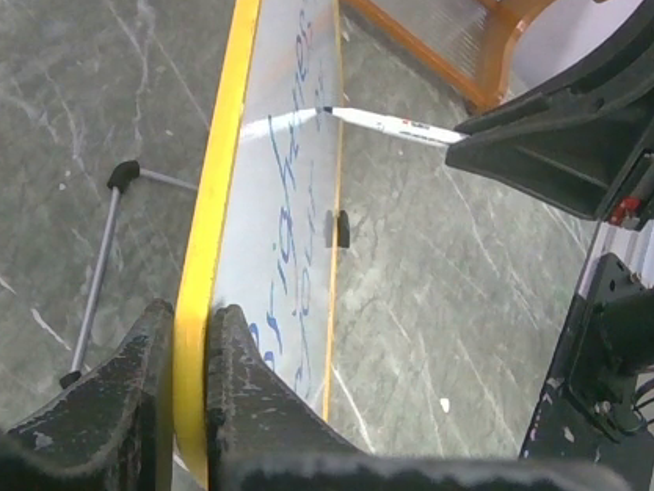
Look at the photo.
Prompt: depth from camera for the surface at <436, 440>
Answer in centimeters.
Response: 48.3 cm

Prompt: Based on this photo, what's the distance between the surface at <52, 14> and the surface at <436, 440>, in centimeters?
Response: 39.0 cm

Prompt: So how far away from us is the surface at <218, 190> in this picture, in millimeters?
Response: 144 mm

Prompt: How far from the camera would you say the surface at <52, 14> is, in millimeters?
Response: 429 mm

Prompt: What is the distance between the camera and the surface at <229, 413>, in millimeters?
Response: 84 mm

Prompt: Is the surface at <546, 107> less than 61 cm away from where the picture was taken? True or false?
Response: True

